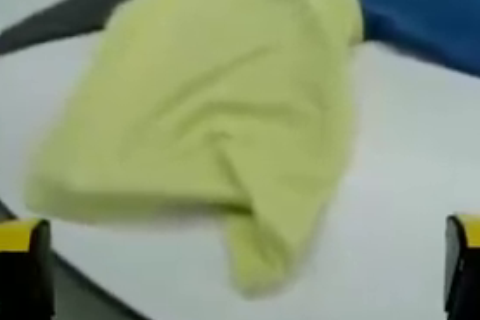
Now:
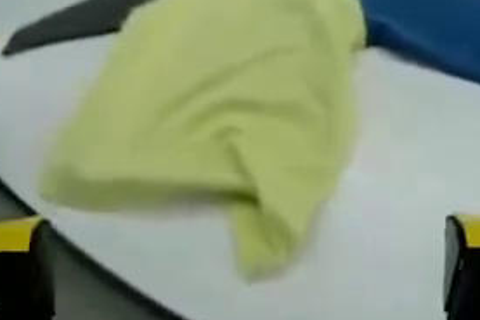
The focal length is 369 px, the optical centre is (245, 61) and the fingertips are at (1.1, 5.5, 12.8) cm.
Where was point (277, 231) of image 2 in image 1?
[272, 244]
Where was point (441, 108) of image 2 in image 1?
[443, 105]
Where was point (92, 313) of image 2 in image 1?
out of view
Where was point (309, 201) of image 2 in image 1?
[304, 212]
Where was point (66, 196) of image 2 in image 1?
[55, 207]
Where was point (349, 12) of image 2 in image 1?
[344, 4]
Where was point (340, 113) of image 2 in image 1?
[336, 112]
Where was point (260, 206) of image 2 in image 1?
[255, 218]
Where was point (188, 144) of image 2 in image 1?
[177, 151]
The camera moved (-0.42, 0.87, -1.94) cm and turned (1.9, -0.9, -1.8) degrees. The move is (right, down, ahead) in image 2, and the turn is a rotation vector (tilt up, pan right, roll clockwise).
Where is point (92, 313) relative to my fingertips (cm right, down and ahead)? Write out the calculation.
Match in image 1: out of view, so can't triangulate
Estimated depth ≈ 22.2 cm
Right of the camera ≈ -12.1 cm
Down from the camera ≈ 20.0 cm
From the fingertips = (right, down, depth) - fingertips = (-12.1, 20.0, 22.2) - (1.1, 5.5, 12.8) = (-13.2, 14.5, 9.4) cm
Would closing now pinch that exact spot? no
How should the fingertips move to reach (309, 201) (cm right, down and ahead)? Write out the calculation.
Match in image 1: (304, 212)
Lens distortion: large, but it has little effect on this depth
With the camera's turn undone = (304, 212) rotated by (-1.9, 0.9, 1.8) degrees = (306, 229)
Disparity in y = 229 - 201 = 28 px
Pixels from centre = 229 - 61 = 168 px
Depth = (focal length * move down - pixels from centre * move ahead) / disparity = (369 * 0.87 - 168 * (-1.94)) / 28 = (321.03 - (-325.92)) / 28 = 646.95 / 28 = 23.1 cm
Right of the camera ≈ 4.3 cm
Down from the camera ≈ 9.4 cm
From the fingertips = (right, down, depth) - fingertips = (4.3, 9.4, 23.1) - (1.1, 5.5, 12.8) = (3.2, 3.9, 10.3) cm
Would closing now pinch that exact spot? no
